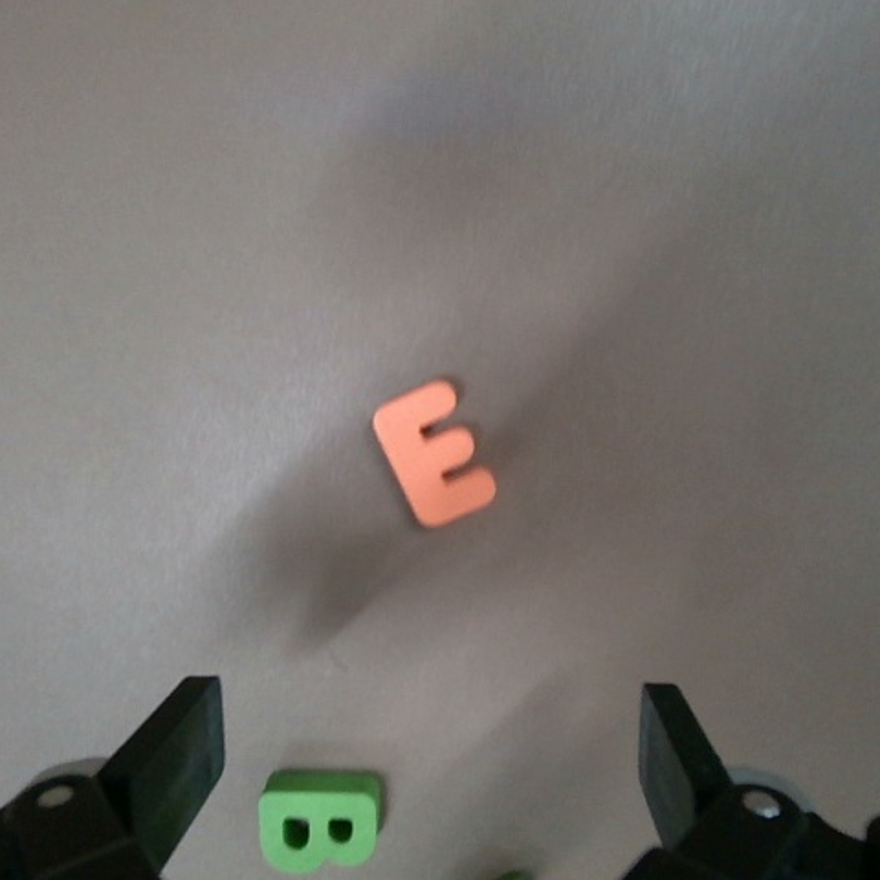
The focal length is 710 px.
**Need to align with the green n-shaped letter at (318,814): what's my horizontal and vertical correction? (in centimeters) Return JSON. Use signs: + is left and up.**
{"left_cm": 3.2, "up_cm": -3.6}

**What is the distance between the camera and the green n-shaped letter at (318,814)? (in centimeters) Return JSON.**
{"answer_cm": 18.6}

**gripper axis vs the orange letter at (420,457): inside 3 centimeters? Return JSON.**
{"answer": false}

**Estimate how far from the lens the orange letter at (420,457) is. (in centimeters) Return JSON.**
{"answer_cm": 16.9}

